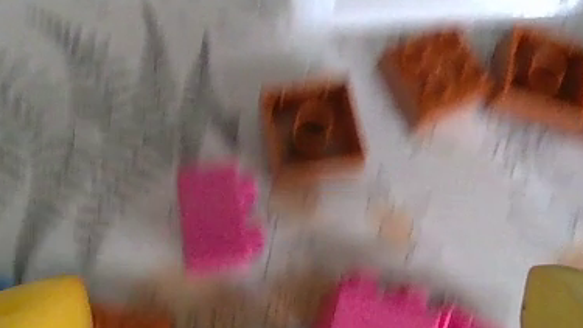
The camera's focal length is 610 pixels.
quick check: the orange brick located at (432,72) to the left of gripper? Return a boolean.
false
Is 310 millimeters of forward travel enough to carry the fingertips beyond the point where they line up with the orange brick located at (432,72)? Return a boolean.
true
